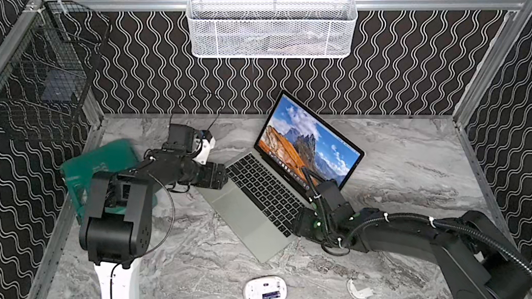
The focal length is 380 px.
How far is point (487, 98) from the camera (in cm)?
114.3
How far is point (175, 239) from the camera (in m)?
0.964
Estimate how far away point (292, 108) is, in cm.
103.4
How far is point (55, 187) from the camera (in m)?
1.039
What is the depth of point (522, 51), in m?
0.992
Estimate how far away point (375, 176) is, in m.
1.085
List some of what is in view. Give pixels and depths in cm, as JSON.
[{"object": "black wire basket", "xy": [49, 72], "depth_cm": 100.4}, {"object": "white wire mesh basket", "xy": [234, 24], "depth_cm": 104.0}]
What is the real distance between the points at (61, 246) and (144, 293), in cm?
27.0
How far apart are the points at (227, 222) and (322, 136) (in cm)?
33.1
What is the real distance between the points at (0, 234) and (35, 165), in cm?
19.5
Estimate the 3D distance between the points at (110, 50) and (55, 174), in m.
0.376
